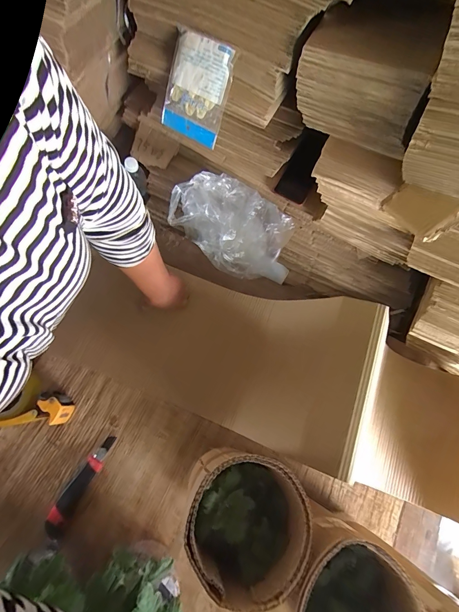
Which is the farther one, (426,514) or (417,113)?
(426,514)

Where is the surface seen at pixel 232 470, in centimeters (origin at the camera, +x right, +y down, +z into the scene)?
(0.4, 19.4, 35.9)

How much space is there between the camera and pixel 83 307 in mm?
674

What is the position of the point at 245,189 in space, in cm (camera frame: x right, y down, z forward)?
(3.6, -25.8, 67.3)

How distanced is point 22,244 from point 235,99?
538mm

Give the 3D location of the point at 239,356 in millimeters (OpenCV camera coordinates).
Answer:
(22, 109, 654)

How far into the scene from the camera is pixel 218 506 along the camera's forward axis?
0.344 m

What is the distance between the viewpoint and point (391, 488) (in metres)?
0.626

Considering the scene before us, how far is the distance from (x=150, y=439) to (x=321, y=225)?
22.78 inches

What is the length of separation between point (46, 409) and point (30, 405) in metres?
0.050

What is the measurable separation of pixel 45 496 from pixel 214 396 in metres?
0.357

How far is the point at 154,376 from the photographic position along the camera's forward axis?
0.663 m

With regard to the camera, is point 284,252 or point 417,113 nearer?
point 417,113

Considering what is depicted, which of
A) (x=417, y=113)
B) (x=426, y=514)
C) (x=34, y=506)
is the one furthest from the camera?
(x=426, y=514)

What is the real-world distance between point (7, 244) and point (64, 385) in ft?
1.618

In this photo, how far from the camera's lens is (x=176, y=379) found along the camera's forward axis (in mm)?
662

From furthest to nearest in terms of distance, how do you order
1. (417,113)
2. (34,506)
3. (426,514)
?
1. (426,514)
2. (34,506)
3. (417,113)

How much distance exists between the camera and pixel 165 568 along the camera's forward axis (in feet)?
1.498

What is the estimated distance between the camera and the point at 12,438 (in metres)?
0.613

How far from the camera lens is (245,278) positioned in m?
0.739

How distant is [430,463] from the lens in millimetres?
628

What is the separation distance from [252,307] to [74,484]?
494mm
